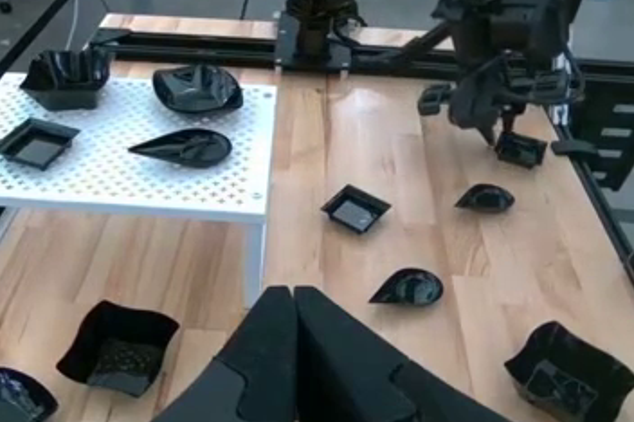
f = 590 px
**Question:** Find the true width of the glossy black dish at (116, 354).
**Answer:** 3.2 inches.

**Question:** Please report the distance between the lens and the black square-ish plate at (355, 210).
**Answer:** 27.5 inches.

